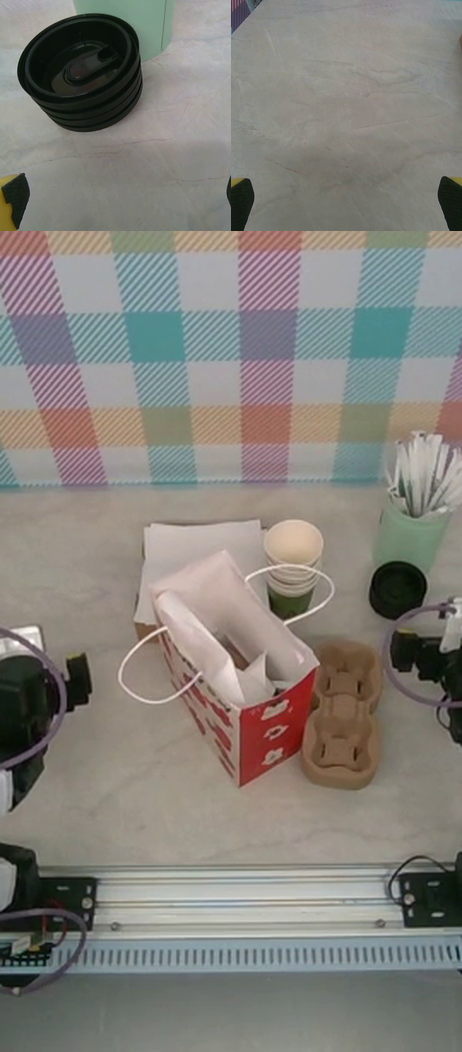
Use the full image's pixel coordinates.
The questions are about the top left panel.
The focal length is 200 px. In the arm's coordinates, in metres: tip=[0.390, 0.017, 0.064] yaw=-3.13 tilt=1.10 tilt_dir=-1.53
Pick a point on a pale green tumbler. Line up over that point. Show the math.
Pale green tumbler: at (122, 14)
Going straight down, the gripper lands at: (132, 208)
Gap right in the image: about -0.003 m
Gap up in the image: about 0.142 m
Image right, in the arm's axes = (cos(yaw), sin(yaw)) = (cos(-3.13), sin(-3.13)) = (-1.000, -0.012)
Image up, in the arm's axes = (-sin(yaw), cos(yaw)) = (0.012, -1.000)
Move = gap right * image right + gap up * image up = -0.003 * (-1.000, -0.012) + 0.142 * (0.012, -1.000) = (0.005, -0.142) m
New position = tip + move = (0.390, 0.017) + (0.005, -0.142) = (0.395, -0.125) m
Length of the move = sqrt(0.005^2 + (-0.142)^2) = 0.142 m
Lined up before the move (within 0.02 m)? 0.142 >= 0.02, so no
